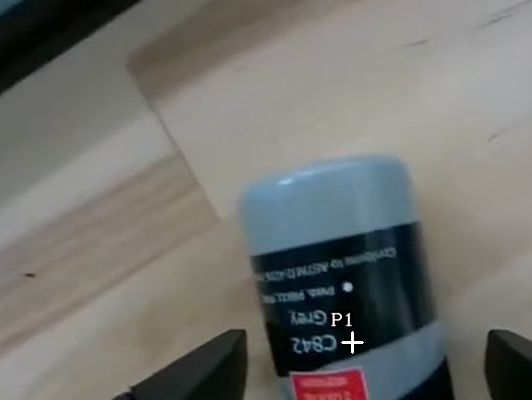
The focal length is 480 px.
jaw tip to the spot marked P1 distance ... 1.2 inches
